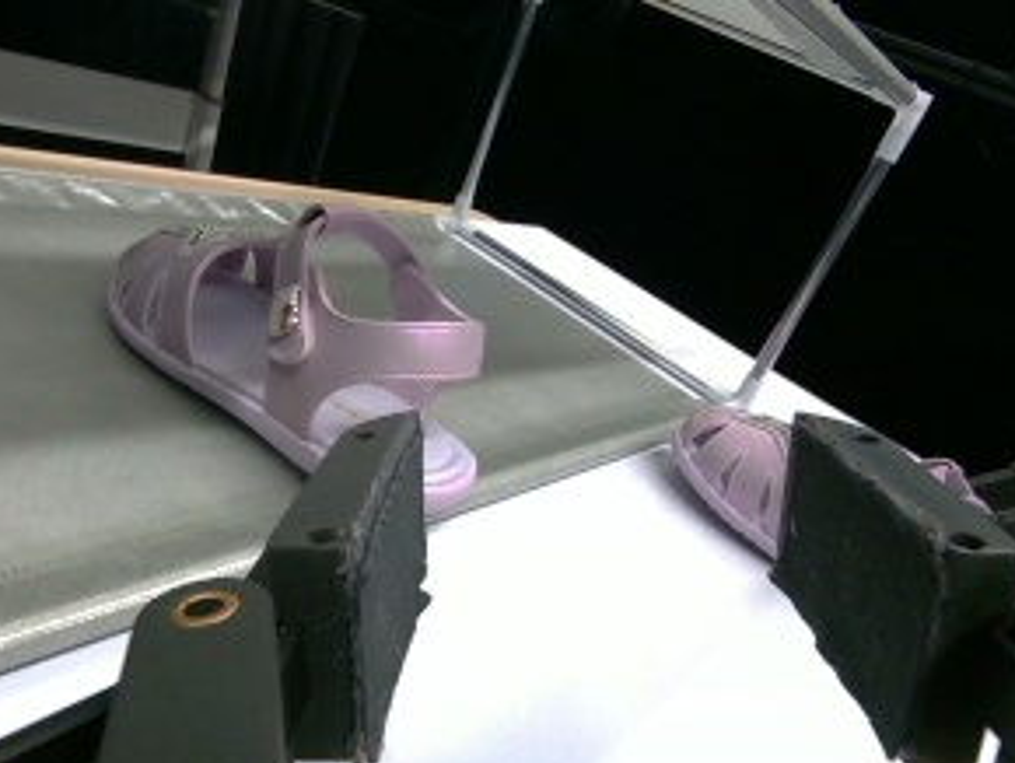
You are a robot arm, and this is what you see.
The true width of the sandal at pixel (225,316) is 108 mm.
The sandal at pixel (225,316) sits 301 mm from the camera.
